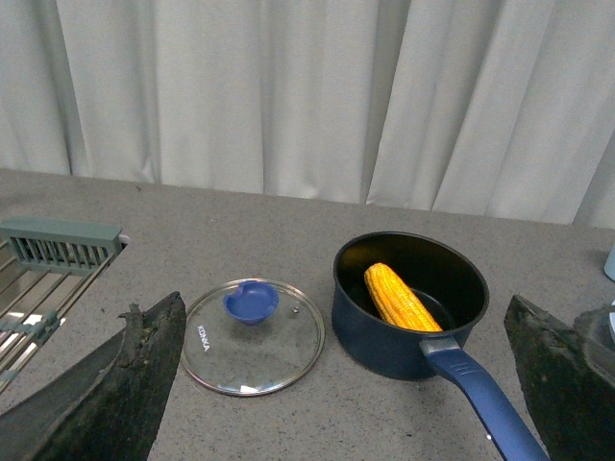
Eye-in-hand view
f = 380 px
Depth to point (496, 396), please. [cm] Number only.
28.4
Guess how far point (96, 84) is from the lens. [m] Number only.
0.646
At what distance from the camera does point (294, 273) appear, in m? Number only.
0.551
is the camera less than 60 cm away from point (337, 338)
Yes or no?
yes
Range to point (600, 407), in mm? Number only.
70
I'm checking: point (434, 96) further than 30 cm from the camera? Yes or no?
yes
